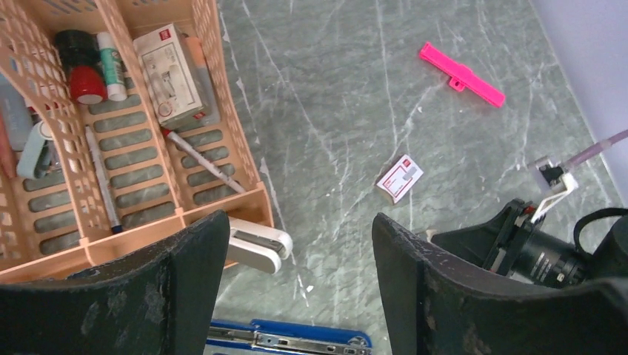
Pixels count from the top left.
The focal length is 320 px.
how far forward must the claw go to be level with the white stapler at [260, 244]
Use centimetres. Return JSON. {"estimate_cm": 7.2}
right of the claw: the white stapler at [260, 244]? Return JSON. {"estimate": false}
